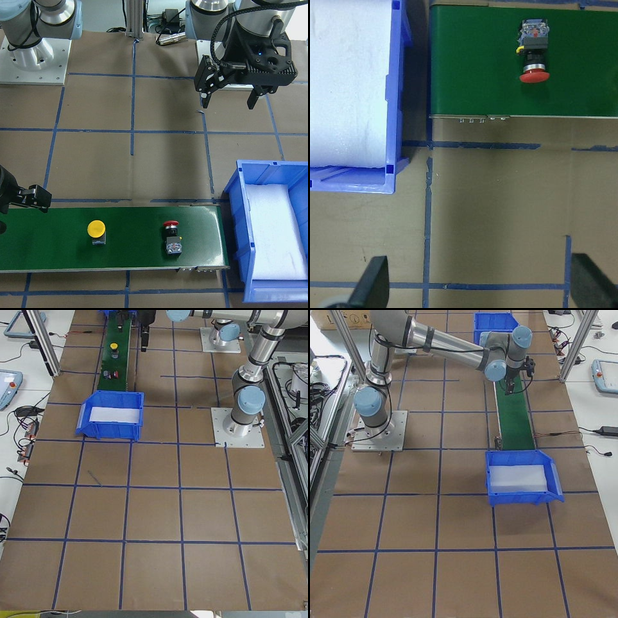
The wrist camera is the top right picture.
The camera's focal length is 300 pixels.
1. What translation, sideways and vertical only, points the jaws at the red-capped button at pixel (534,76)?
Right: 9.3 centimeters and up: 13.4 centimeters
2. The red-capped button at pixel (534,76) — depth?
Around 39.2 centimeters
